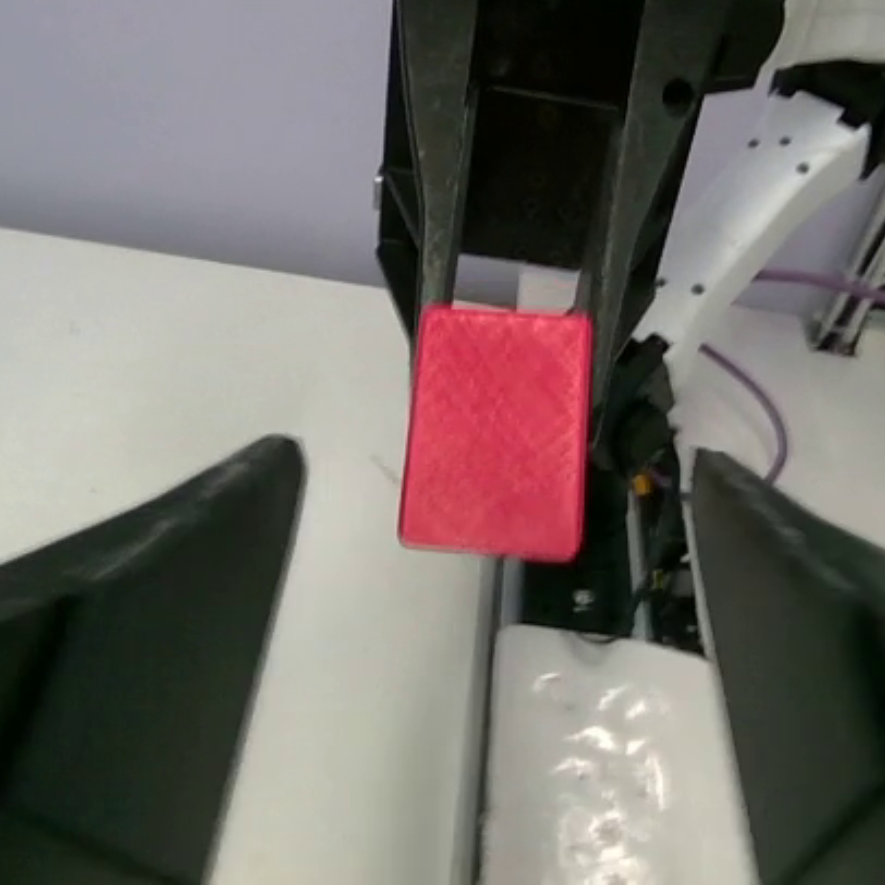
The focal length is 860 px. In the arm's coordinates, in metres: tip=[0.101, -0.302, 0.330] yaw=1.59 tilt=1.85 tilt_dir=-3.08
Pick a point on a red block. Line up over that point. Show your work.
Red block: at (502, 393)
Where the gripper would land: (488, 465)
Gap right in the image ≈ 0.000 m
Gap up in the image ≈ 0.003 m
Image right, in the arm's axes = (cos(yaw), sin(yaw)) = (cos(1.59), sin(1.59)) = (-0.019, 1.000)
Image up, in the arm's axes = (-sin(yaw), cos(yaw)) = (-1.000, -0.019)
Move = gap right × image right + gap up × image up = 0.000 × (-0.019, 1.000) + 0.003 × (-1.000, -0.019) = (-0.003, 0.000) m
Goal = tip + move = (0.101, -0.302) + (-0.003, 0.000) = (0.098, -0.302) m
Distance to move = √((-0.003)² + 0.000²) = 0.003 m
Lined up already (within 0.02 m)? 0.003 < 0.02, so yes
